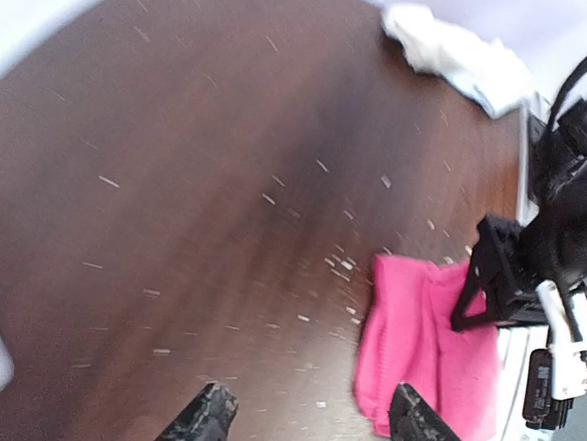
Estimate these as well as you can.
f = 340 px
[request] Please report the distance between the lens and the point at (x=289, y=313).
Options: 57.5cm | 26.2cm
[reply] 26.2cm
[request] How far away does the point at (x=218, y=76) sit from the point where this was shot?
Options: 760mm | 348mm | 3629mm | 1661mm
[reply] 348mm
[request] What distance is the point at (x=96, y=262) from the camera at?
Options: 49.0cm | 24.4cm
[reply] 24.4cm
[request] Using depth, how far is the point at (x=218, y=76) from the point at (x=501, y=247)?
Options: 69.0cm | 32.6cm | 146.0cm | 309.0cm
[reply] 32.6cm
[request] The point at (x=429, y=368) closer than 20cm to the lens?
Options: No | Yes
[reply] No
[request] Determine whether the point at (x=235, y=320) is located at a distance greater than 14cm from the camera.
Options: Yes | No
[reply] Yes
